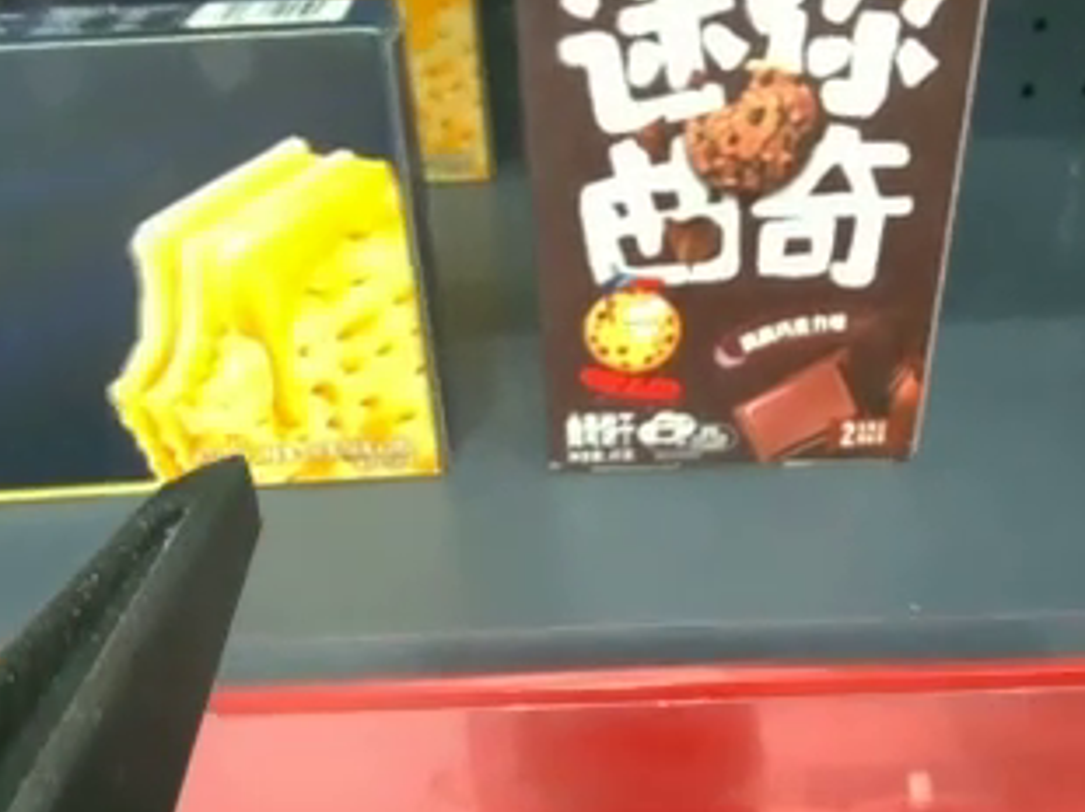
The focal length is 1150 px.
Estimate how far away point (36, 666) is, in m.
0.092
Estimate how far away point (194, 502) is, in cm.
11.4
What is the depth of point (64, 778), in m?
0.083
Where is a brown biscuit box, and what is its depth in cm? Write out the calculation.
Location: (743, 57)
Edges: (537, 199), (953, 199)
Size in the image = 953 − 537 = 416 px
Actual size ≈ 8.8 cm
Distance = focal length × actual size / size in the image = 1150 × 8.8 / 416 = 24.3 cm
